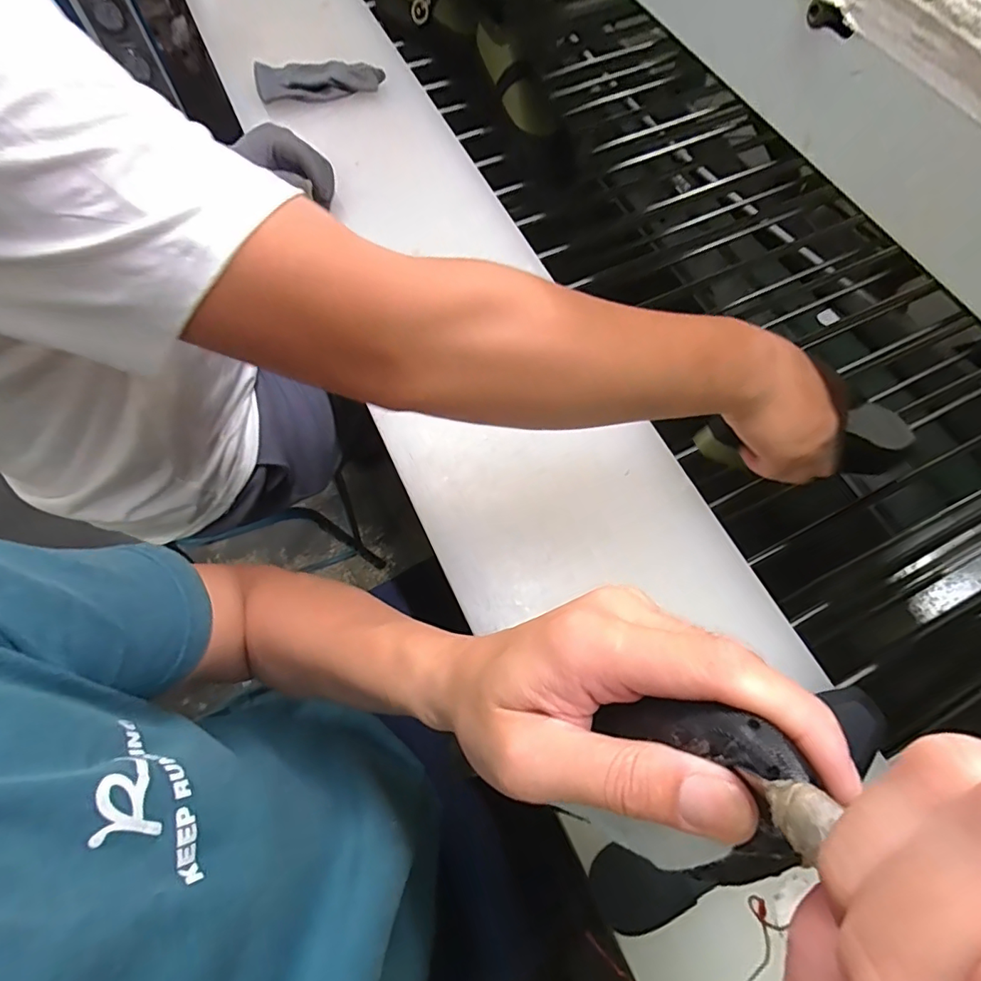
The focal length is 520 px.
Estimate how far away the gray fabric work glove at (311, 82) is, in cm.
71.0
